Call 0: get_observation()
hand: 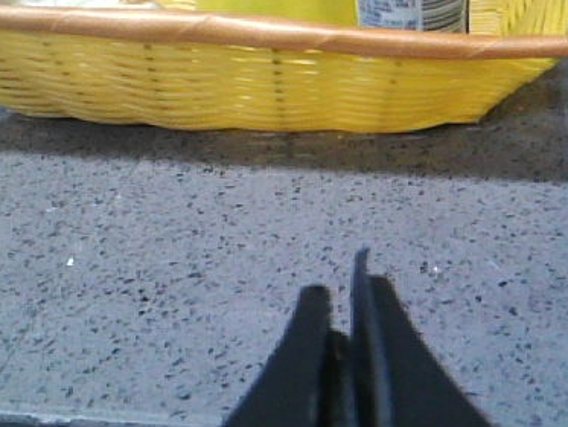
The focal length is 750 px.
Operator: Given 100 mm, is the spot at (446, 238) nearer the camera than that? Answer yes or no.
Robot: no
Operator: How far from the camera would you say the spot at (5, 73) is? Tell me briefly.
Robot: 292 mm, roughly.
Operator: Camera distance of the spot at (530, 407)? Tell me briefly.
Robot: It's roughly 188 mm from the lens.
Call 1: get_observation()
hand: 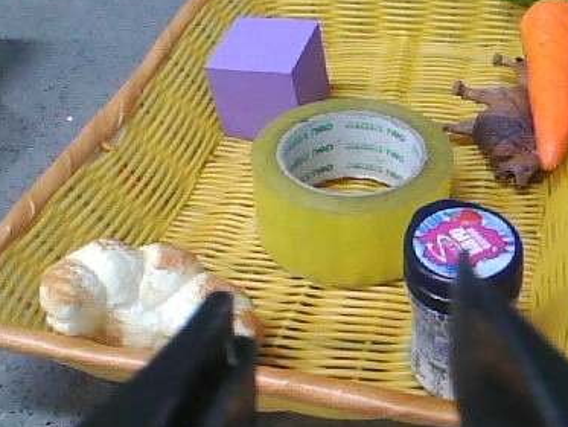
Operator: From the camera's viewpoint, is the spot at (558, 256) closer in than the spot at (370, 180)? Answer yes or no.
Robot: yes
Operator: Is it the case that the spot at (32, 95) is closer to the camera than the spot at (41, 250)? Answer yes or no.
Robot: no
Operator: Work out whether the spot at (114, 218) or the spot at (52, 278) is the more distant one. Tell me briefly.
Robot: Probably the spot at (114, 218).
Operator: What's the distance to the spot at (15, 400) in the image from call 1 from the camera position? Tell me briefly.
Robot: That's 378 mm.
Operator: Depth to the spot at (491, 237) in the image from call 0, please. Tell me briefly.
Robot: The camera is 240 mm from the spot at (491, 237) in the image from call 0.
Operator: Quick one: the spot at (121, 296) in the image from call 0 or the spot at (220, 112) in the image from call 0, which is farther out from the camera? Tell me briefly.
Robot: I think the spot at (220, 112) in the image from call 0.
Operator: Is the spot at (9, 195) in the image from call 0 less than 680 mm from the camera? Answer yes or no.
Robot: yes
